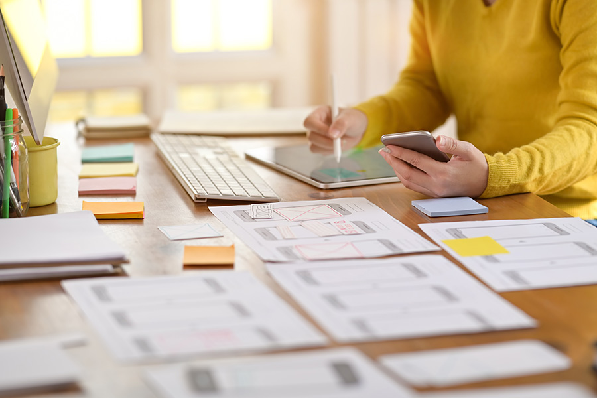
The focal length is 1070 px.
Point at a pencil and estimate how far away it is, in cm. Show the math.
Location: (333, 118)
Edge pixels: (332, 73), (338, 162)
Apparent size = sqrt((338 - 332)**2 + (162 - 73)**2) = 89 px
Physical size ~ 12.6 cm
Distance = focal length * physical size / apparent size = 1070 * 12.6 / 89 = 151.5 cm
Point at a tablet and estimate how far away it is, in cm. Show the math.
Location: (327, 166)
Edge pixels: (247, 156), (395, 174)
Apparent size = sqrt((395 - 247)**2 + (174 - 156)**2) = 149 px
Physical size ~ 20.6 cm
Distance = focal length * physical size / apparent size = 1070 * 20.6 / 149 = 147.9 cm
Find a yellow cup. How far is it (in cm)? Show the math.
Location: (42, 171)
Edge pixels: (42, 205), (44, 137)
Apparent size = sqrt((44 - 42)**2 + (205 - 137)**2) = 68 px
Physical size ~ 8.2 cm
Distance = focal length * physical size / apparent size = 1070 * 8.2 / 68 = 129.0 cm
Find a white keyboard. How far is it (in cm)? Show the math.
Location: (211, 169)
Edge pixels: (151, 138), (277, 201)
Apparent size = sqrt((277 - 151)**2 + (201 - 138)**2) = 141 px
Physical size ~ 19.1 cm
Distance = focal length * physical size / apparent size = 1070 * 19.1 / 141 = 144.9 cm
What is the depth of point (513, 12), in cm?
154.0
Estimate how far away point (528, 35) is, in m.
1.52
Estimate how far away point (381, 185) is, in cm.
140.5
